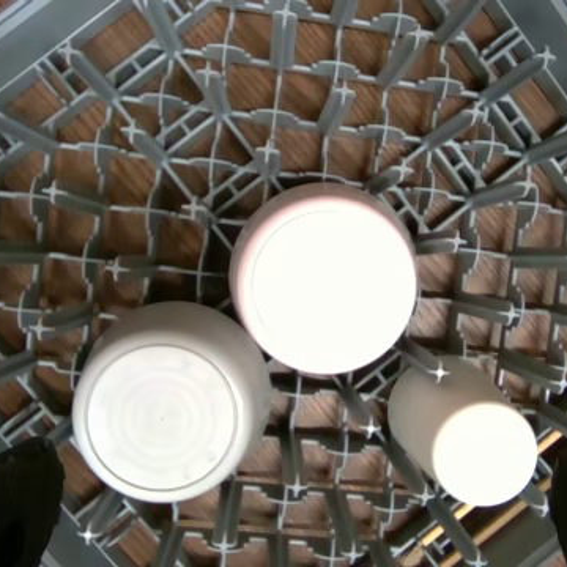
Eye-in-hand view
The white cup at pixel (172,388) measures 0.102 m across.
